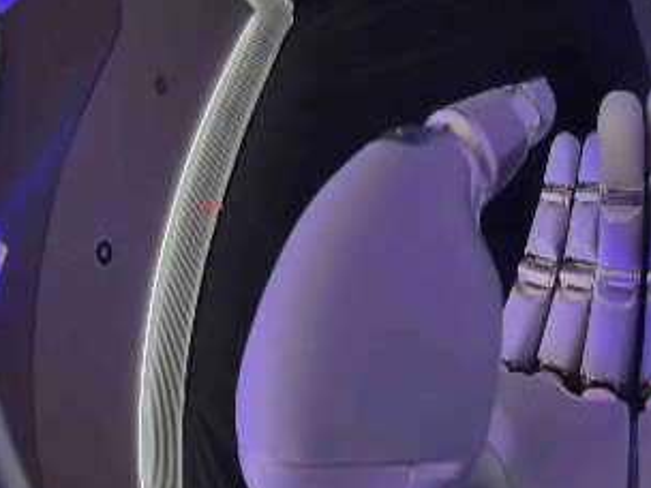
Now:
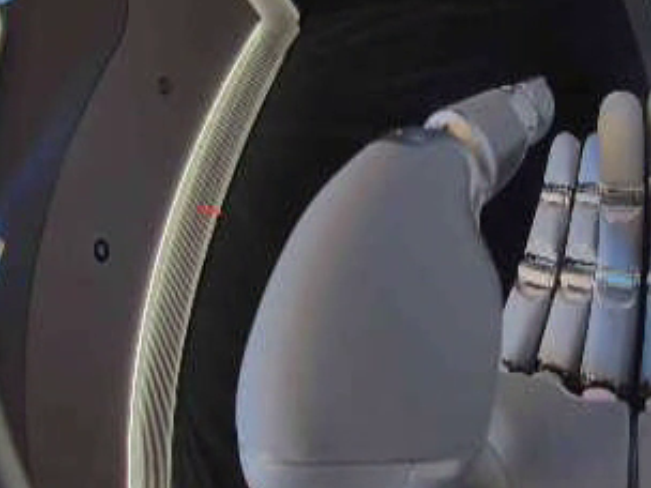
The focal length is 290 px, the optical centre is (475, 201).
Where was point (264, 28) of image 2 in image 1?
[258, 20]
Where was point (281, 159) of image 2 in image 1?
[281, 148]
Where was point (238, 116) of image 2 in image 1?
[236, 110]
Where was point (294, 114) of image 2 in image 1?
[292, 103]
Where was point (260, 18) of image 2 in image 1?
[254, 10]
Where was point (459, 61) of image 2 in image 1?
[454, 38]
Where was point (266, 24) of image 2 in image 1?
[260, 16]
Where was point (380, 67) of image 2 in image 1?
[376, 50]
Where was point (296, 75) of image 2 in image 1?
[292, 65]
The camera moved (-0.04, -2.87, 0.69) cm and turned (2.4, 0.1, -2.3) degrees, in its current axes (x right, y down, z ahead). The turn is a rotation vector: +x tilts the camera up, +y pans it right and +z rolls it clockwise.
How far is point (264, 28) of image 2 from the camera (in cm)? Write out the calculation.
Same point in image 1: (258, 20)
Lens distortion: too large to triangulate
Depth ≈ 136.2 cm
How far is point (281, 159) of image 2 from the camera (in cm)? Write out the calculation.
Same point in image 1: (281, 148)
Lens distortion: too large to triangulate
Depth ≈ 120.6 cm
